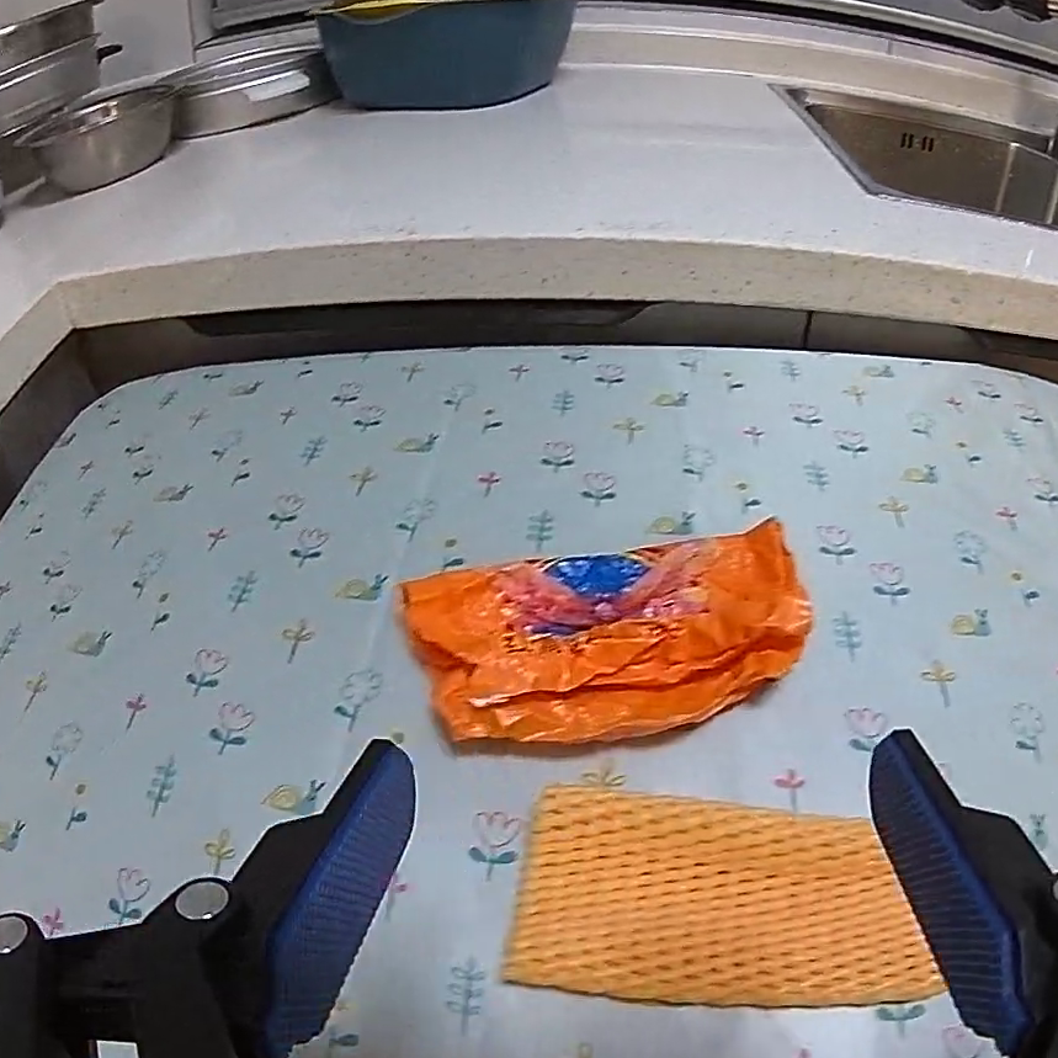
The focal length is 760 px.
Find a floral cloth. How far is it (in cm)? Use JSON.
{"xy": [173, 643], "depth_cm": 27.7}
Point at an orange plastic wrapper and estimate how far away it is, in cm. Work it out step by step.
Pixel: (650, 637)
Opposite edges: (429, 671), (810, 612)
Size in pixels = sqrt((810 - 429)^2 + (671 - 612)^2) = 386 px
Physical size: about 13.8 cm
Depth = focal length * physical size / size in pixels = 760 * 13.8 / 386 = 27.2 cm
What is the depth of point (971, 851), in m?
0.08
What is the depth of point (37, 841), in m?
0.20
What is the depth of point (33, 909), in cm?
18.6
